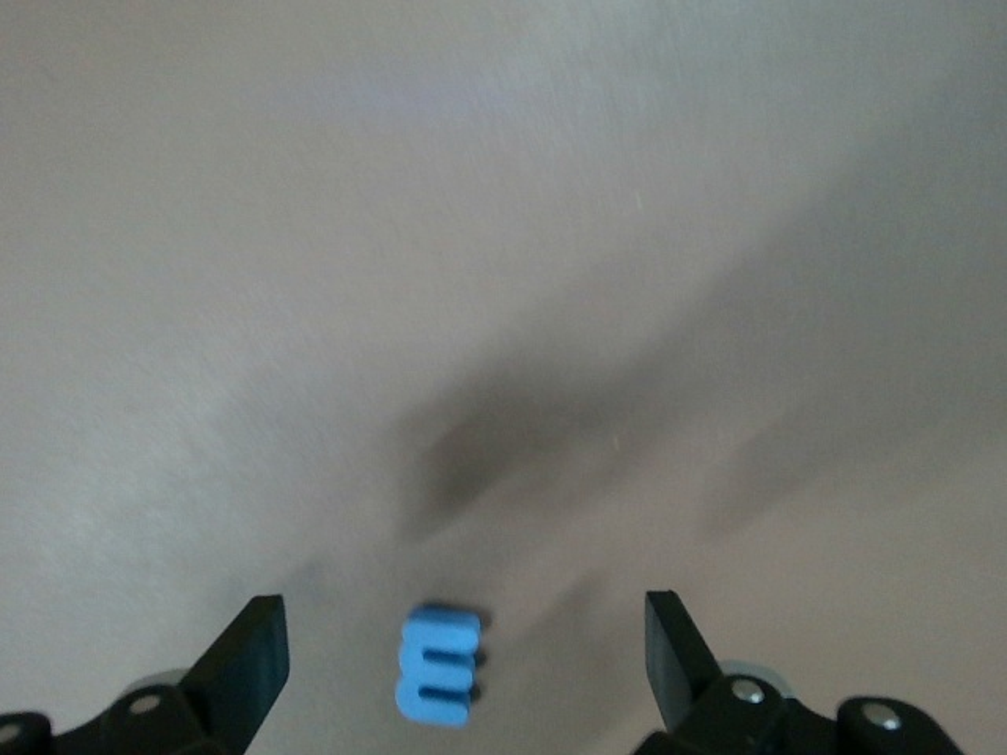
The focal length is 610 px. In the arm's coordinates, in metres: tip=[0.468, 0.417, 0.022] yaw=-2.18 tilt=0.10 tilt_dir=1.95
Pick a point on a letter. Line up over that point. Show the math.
Letter: at (438, 667)
Spot straight below the gripper: (476, 553)
Gap right in the picture ≈ -0.012 m
Gap up in the picture ≈ -0.034 m
Picture right, in the arm's axes = (cos(yaw), sin(yaw)) = (cos(-2.18), sin(-2.18)) = (-0.572, -0.820)
Picture up, in the arm's axes = (-sin(yaw), cos(yaw)) = (0.820, -0.572)
Move = gap right × picture right + gap up × picture up = -0.012 × (-0.572, -0.820) + (-0.034) × (0.820, -0.572) = (-0.021, 0.029) m
Goal = tip + move = (0.468, 0.417) + (-0.021, 0.029) = (0.447, 0.446) m
Distance to move = √((-0.021)² + 0.029²) = 0.036 m
Lined up already (within 0.02 m)? 0.036 ≥ 0.02, so no
